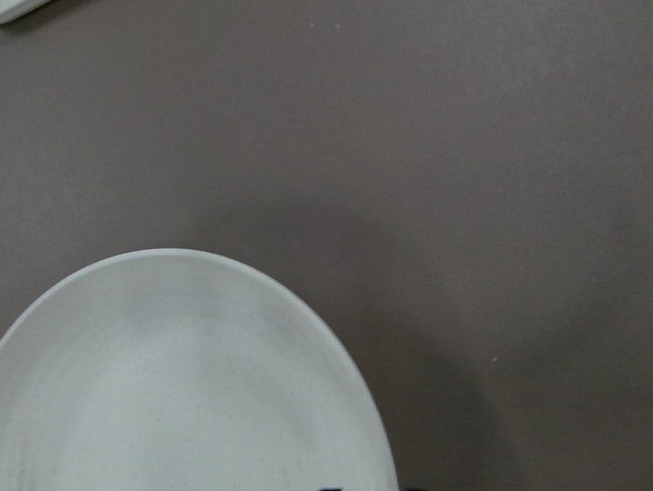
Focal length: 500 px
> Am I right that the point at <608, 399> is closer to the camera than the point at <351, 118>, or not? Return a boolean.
True
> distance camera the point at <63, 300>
8.5 inches
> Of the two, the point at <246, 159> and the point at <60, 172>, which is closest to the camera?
The point at <246, 159>
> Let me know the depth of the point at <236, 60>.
10.4 inches
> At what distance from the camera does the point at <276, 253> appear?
9.1 inches
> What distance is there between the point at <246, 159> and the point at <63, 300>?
4.1 inches
